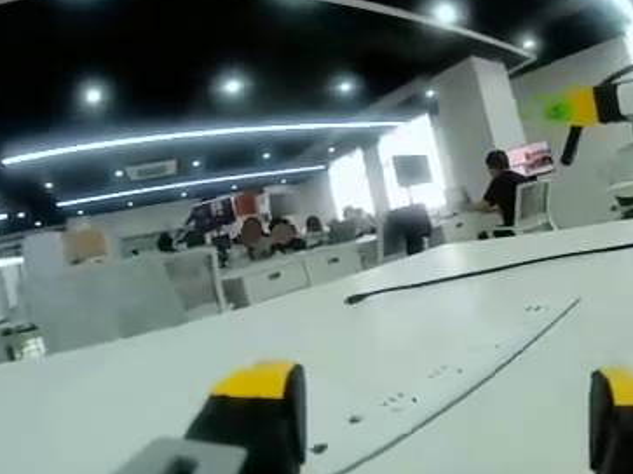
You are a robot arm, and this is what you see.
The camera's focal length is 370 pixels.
**How far away from the viewer does the port strip @ (456, 366) sit?
Options: 0.15 meters | 0.09 meters | 0.41 meters | 0.25 meters**
0.25 meters

**Can you tell me which is farther away, point (492, 77) or point (515, 281)?
Options: point (515, 281) | point (492, 77)**
point (492, 77)

**Check if point (176, 410) is closer to camera than point (335, 9).
Options: Yes | No**
Yes

**What's the z-distance of point (133, 187) from the camera?
Options: 5.70 meters | 1.60 meters | 3.02 meters | 10.74 meters**
5.70 meters

**Estimate how far from the lens point (600, 9) is.
Options: 5.90 meters | 2.84 meters**
2.84 meters

